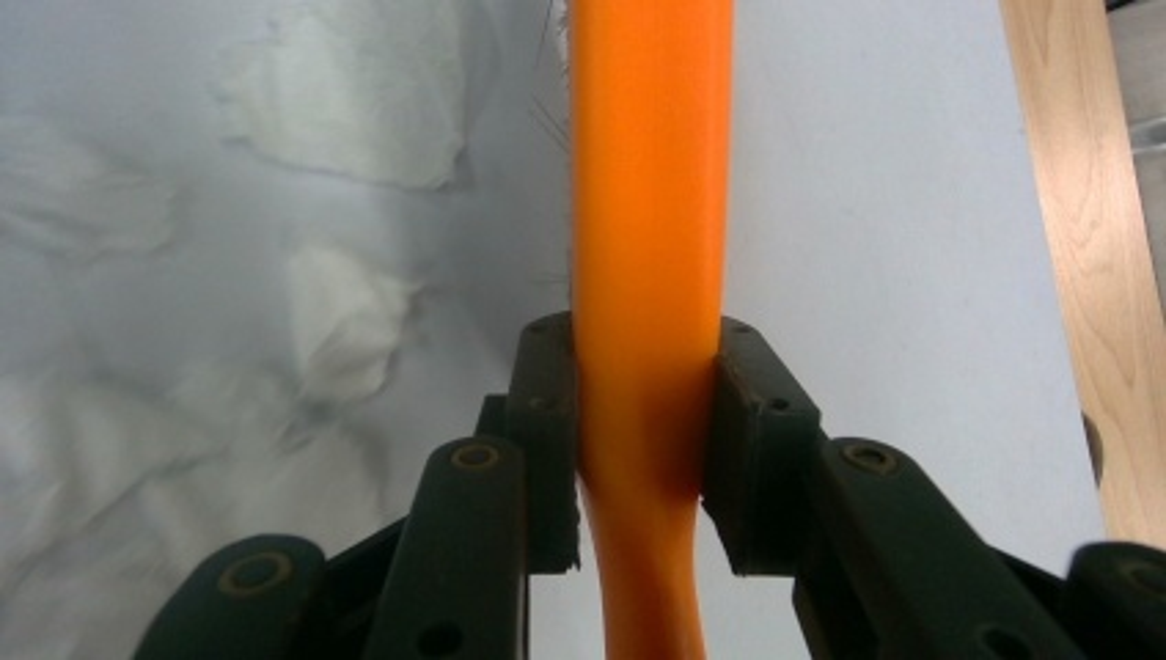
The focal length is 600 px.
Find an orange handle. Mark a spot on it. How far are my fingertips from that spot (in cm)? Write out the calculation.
Where the fingertips would meet: at (629, 364), depth ≈ 11.2 cm
Orange handle: at (650, 45), depth ≈ 7.8 cm
Forward = object depth - fingertip depth = 7.8 - 11.2 = -3.4 cm
Right of the fingertips ≈ 0.0 cm
Down from the fingertips ≈ -4.4 cm
Total distance = sqrt(forward^2 + right^2 + down^2) = sqrt((-3.4)^2 + 0.0^2 + (-4.4)^2) = 5.6 cm
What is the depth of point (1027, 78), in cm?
25.2
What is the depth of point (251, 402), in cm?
13.6
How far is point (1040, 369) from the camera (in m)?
0.23
